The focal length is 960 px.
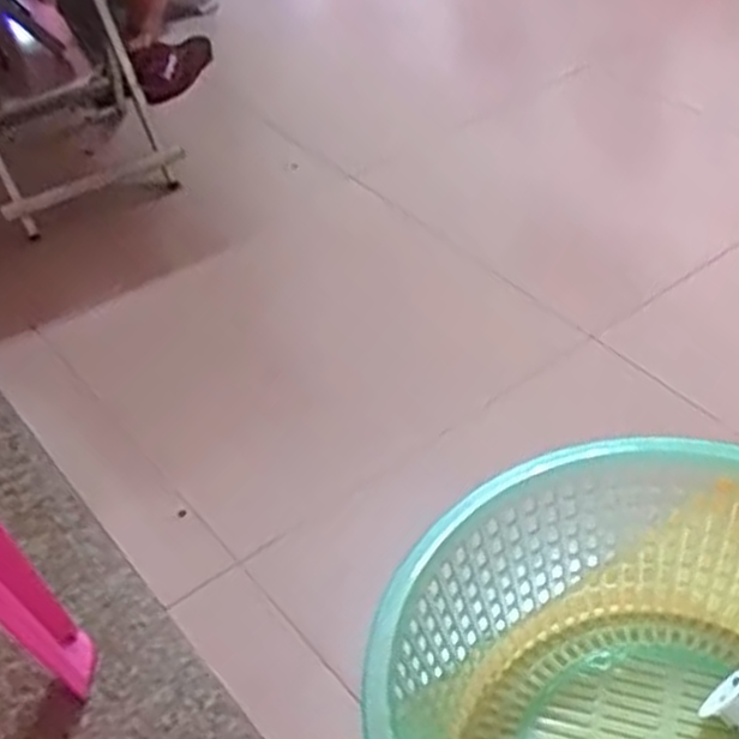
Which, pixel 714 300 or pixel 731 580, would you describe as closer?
pixel 731 580

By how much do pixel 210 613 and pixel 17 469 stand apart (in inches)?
13.31

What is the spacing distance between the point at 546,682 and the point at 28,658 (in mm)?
826

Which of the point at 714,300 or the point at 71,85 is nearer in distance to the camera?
the point at 714,300

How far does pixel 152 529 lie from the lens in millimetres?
1777

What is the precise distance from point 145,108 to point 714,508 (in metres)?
1.515

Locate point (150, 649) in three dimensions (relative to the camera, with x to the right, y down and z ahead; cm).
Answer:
(-24.5, 31.7, 108.4)

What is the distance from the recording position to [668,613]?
459 mm

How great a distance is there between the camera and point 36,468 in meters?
1.331

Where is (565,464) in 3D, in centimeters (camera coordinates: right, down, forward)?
(8.8, 4.3, 42.3)

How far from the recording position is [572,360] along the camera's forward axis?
4.902 ft

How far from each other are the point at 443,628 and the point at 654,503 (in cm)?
11.7

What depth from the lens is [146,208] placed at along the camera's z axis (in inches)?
69.83

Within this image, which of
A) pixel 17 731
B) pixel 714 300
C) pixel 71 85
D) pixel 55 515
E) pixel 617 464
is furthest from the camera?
pixel 71 85

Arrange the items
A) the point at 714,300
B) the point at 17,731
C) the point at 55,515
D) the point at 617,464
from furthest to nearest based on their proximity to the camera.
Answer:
the point at 714,300 → the point at 55,515 → the point at 17,731 → the point at 617,464

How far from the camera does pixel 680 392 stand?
1512mm

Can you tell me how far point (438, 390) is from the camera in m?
2.123

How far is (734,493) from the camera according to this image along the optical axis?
421mm

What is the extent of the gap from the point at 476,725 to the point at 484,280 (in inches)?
65.67

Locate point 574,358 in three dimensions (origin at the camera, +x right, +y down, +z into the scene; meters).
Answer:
(0.323, -0.017, 1.492)

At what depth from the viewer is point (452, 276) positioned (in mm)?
2030

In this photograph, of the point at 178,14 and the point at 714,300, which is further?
the point at 178,14

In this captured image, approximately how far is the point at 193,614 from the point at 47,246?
81.9 centimetres
